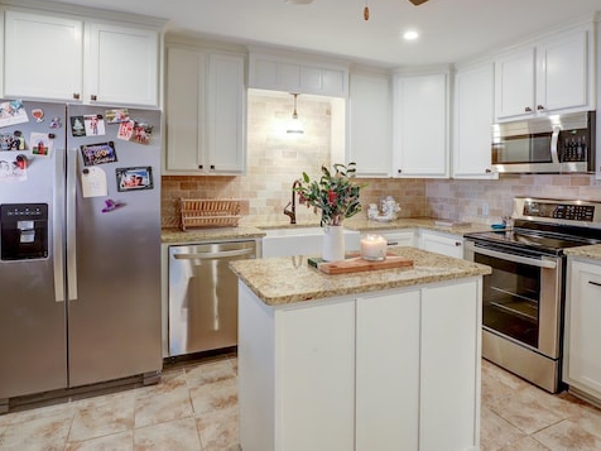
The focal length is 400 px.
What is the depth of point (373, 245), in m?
1.94
